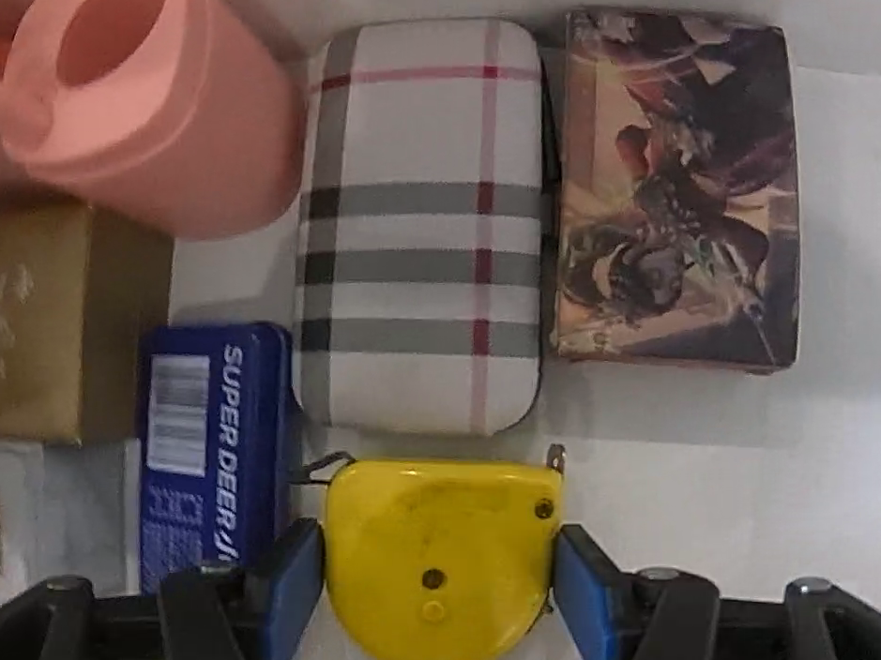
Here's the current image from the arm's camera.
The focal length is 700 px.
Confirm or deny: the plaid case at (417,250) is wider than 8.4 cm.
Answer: no
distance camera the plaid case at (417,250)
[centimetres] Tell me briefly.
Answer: It's roughly 16.3 cm from the lens.
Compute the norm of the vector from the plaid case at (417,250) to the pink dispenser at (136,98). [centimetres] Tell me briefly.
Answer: I'd say 7.3 cm.
